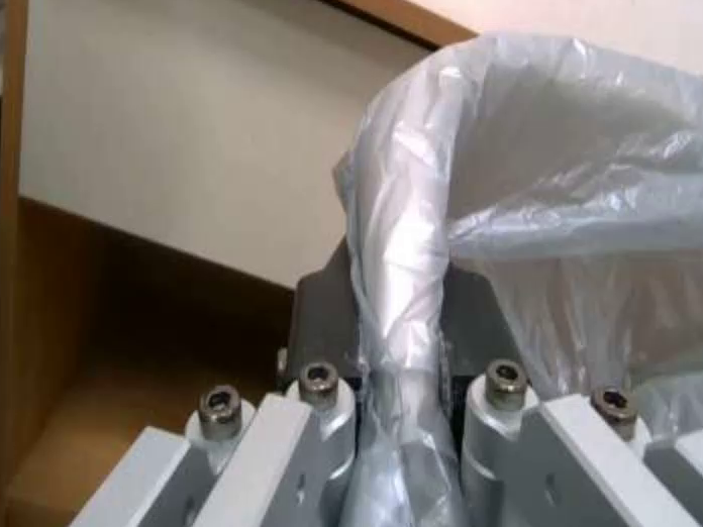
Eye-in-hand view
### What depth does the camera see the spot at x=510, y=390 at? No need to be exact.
9 cm

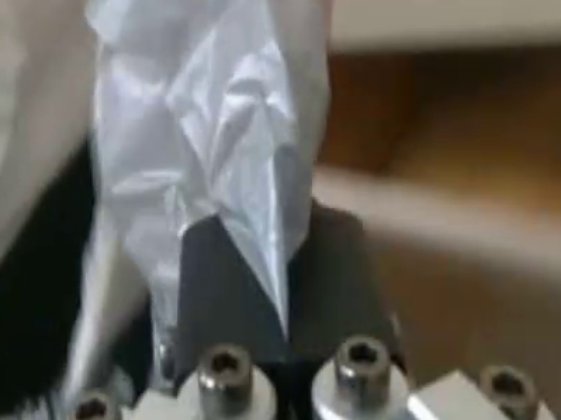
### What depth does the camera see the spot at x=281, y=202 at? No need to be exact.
12 cm

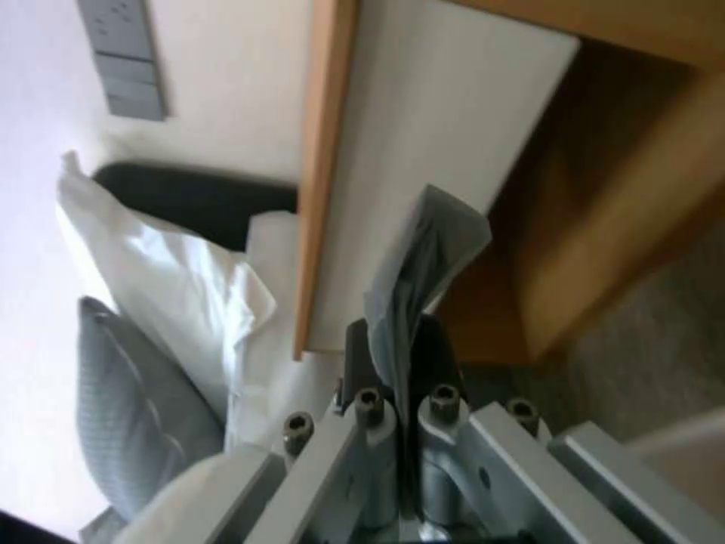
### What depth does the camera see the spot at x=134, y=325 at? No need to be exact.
63 cm

